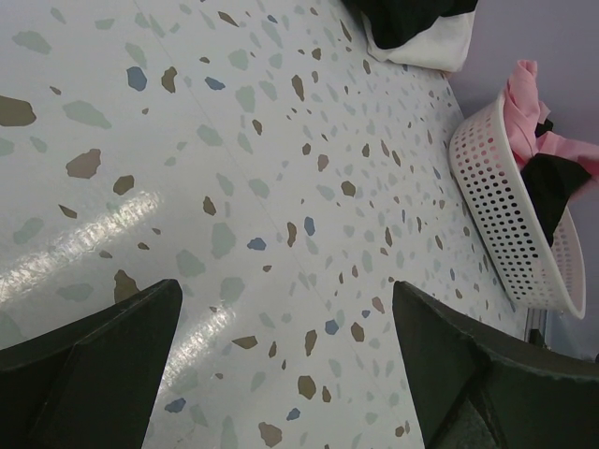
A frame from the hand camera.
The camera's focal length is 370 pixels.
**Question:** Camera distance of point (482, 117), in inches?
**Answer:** 20.1 in

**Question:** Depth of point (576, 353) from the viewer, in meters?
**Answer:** 0.786 m

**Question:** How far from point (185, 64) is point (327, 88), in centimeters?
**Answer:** 15.4 cm

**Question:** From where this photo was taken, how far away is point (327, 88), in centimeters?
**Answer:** 35.7 cm

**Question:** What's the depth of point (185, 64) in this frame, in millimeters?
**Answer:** 245 mm

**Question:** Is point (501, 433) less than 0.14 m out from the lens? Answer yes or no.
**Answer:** yes

